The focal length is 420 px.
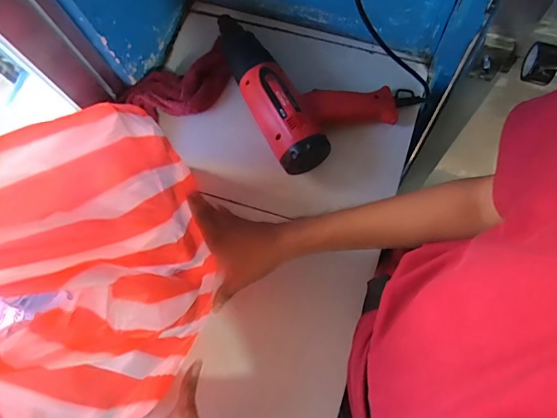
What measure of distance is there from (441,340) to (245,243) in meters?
0.252

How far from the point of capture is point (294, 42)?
0.669m

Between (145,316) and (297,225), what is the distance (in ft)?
0.646

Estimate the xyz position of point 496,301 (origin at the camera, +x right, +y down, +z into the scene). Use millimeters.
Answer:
(138, 58, 258)

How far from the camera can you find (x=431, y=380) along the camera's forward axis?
12.31 inches

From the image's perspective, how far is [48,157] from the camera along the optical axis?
0.357m

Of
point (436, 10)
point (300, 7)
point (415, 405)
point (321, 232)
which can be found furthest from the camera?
point (300, 7)

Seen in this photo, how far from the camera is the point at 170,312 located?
37.1 centimetres

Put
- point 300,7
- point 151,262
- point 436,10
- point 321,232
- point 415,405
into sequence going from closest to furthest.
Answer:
point 415,405 < point 151,262 < point 321,232 < point 436,10 < point 300,7

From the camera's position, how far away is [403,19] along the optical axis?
0.578 m

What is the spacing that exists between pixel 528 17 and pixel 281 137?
1.088ft

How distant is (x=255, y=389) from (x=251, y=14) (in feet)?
1.828

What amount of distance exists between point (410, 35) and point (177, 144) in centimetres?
37.8

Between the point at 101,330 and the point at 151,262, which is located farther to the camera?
the point at 151,262

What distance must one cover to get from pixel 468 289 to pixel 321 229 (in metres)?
0.198

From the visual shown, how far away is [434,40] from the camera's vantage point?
58.9 centimetres

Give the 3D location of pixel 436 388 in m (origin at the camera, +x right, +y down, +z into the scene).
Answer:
(0.116, 0.131, 0.303)

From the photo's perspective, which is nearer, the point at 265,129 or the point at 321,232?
the point at 321,232

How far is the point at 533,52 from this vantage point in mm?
441

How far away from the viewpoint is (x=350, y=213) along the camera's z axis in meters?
0.459

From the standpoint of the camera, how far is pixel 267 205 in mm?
596

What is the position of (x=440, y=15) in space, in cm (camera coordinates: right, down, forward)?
(21.6, -25.7, 54.2)

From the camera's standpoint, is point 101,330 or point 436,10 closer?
point 101,330
